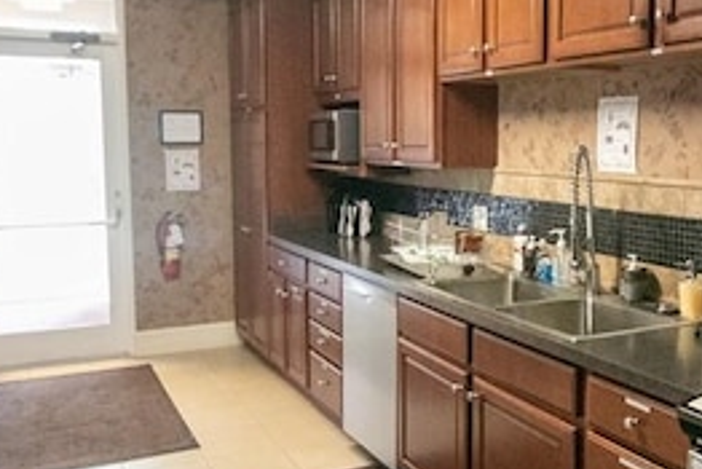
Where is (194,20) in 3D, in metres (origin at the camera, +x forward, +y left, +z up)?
(5.75, 1.01, 1.44)

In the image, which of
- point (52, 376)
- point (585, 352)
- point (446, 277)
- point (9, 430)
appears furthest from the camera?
point (52, 376)

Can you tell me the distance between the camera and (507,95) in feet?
11.6

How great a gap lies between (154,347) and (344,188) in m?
1.78

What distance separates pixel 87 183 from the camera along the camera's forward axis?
18.8 feet

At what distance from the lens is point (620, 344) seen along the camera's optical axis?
7.15 ft

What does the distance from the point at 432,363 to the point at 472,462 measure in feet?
1.30

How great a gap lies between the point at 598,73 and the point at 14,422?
3418 millimetres

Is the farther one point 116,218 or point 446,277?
point 116,218

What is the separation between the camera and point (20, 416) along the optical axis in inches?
182

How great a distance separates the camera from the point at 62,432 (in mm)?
4328

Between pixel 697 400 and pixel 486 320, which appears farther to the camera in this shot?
pixel 486 320

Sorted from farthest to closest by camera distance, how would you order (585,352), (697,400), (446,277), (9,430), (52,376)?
(52,376), (9,430), (446,277), (585,352), (697,400)

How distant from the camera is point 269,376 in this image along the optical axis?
5142 millimetres

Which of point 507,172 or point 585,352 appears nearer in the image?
point 585,352

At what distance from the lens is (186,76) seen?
5767mm

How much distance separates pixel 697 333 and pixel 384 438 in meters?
1.57

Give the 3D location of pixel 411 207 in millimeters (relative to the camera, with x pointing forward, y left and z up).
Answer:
(4444, -341, 146)

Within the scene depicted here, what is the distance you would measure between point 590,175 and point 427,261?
38.0 inches

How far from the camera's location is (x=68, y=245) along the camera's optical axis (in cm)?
577

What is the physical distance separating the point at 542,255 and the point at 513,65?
31.1 inches

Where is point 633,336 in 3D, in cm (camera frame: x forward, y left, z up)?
(227, -81, -29)

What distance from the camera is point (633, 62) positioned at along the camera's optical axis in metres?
2.58
